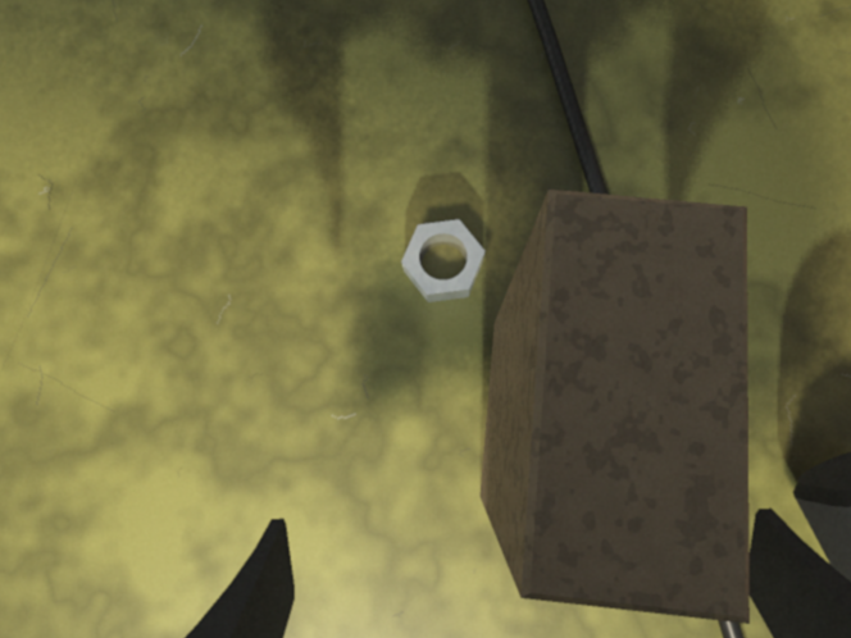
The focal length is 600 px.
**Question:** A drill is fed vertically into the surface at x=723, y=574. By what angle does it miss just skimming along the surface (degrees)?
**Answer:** 90°

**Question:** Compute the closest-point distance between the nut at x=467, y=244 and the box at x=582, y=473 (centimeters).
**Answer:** 1.0 cm

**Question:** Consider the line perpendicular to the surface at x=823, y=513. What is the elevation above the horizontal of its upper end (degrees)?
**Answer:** 0°

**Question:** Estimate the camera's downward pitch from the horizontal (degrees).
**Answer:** 80°

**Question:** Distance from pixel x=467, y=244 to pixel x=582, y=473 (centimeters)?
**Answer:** 10.1 cm

